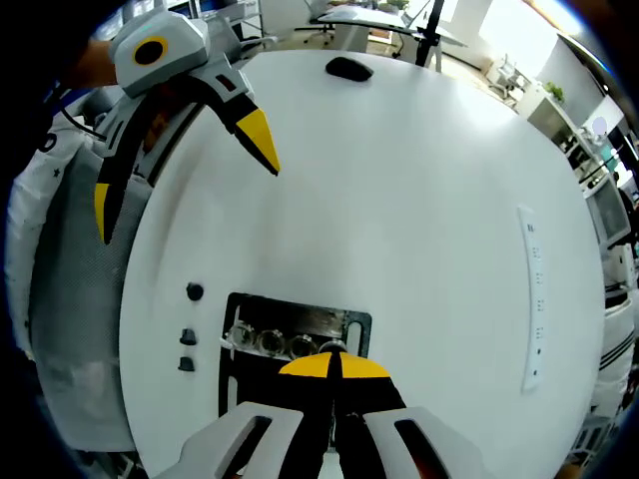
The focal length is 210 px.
Tell me the distance from the viewpoint to the surface at (217, 119). Answer in centimetres. Just the number.
=> 26.2
Camera distance of the surface at (265, 222)? Answer in centimetres. Just the number.
=> 21.1
What's the distance from my viewpoint to the surface at (393, 328)? Answer in centimetres. Just the number.
=> 18.6
What's the distance between the surface at (265, 222) and the surface at (434, 366)? Answer in centimetres. Just the number.
=> 23.1
What's the spatial distance between the surface at (217, 119) and the surface at (393, 328)? Answer in centimetres. Just the number.
=> 39.3
From this vantage point, how far off is the surface at (280, 237)? Answer in centimetres. Just the number.
=> 20.7
